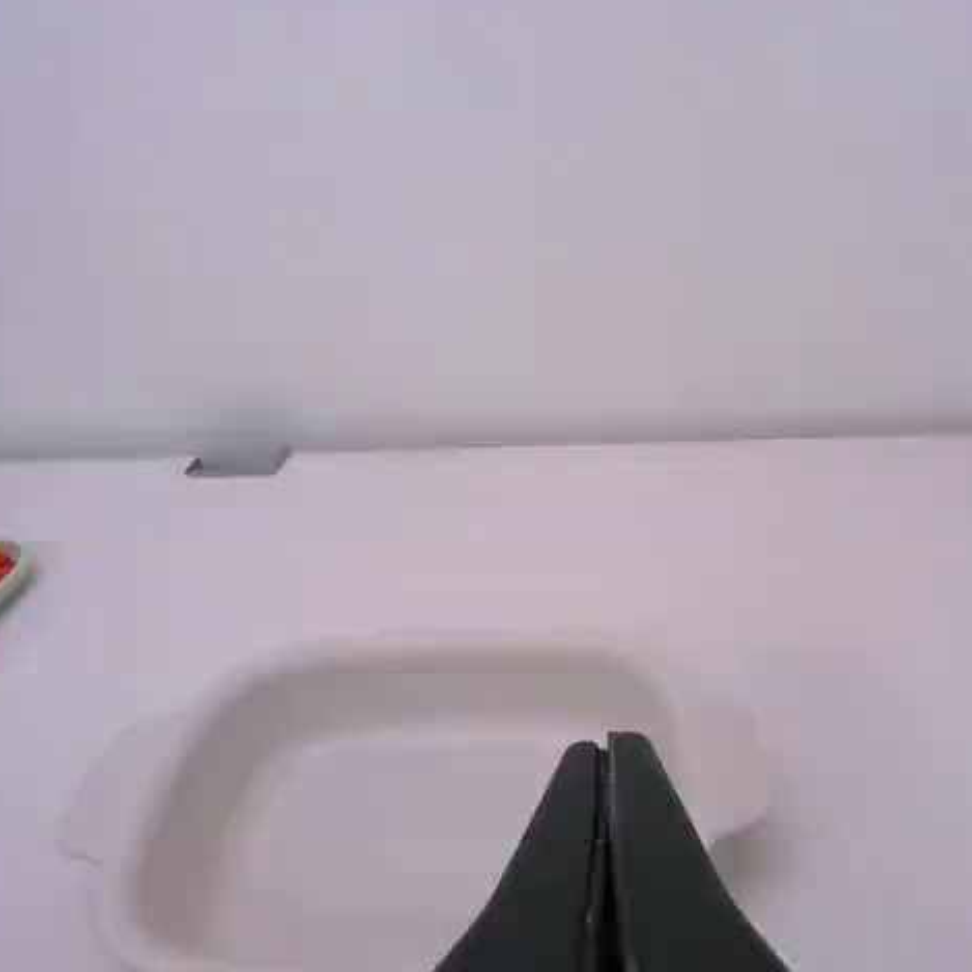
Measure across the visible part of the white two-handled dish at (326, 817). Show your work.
True span ~ 20.3 cm
Opposite edges: (100, 927), (670, 669)
Span in pixels = sqrt((670 - 100)**2 + (927 - 669)**2) = 626 px
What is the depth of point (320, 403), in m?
0.584
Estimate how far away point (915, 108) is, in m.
0.503
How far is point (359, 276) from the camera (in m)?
0.542
